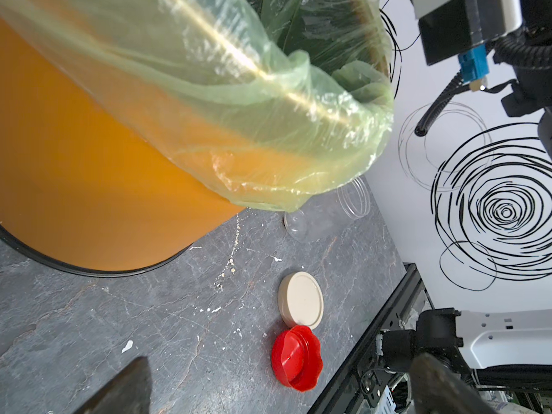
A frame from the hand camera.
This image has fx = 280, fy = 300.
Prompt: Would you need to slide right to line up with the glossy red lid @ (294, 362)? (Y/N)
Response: Y

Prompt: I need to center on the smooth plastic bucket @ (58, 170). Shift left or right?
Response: Hmm, left.

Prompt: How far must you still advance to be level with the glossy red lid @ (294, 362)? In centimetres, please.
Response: I'd say 18.9cm.

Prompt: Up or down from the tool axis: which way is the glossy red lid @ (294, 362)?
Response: The gripper should go down.

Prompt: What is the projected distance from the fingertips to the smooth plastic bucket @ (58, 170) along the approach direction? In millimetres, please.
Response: Still 70mm.

